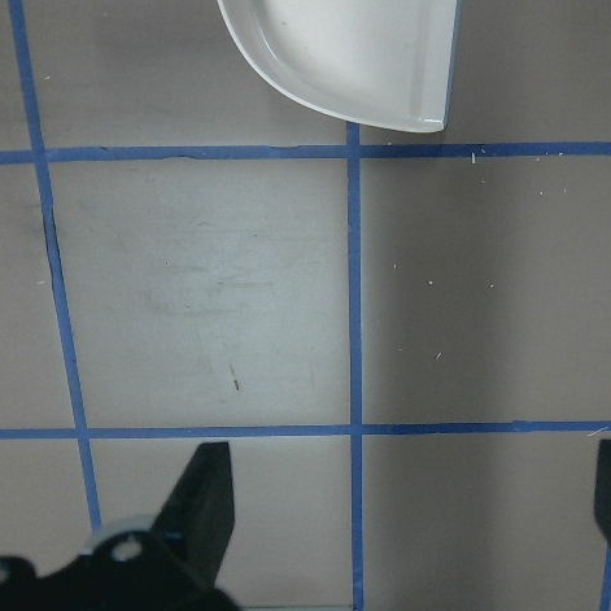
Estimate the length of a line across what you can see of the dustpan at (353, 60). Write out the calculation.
Real span ≈ 14.8 cm
Edges: (247, 60), (452, 60)
Span in the image = 452 - 247 = 205 px
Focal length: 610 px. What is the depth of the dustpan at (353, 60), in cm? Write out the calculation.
Depth = focal length * real span / span in the image = 610 * 14.8 / 205 = 44.0 cm
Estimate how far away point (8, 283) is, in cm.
49.6
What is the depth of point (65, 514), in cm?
56.0
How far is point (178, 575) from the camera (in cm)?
8.9
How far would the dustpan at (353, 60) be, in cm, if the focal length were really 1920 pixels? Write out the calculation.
Depth = focal length * real span / span in the image = 1920 * 14.8 / 205 = 138.6 cm
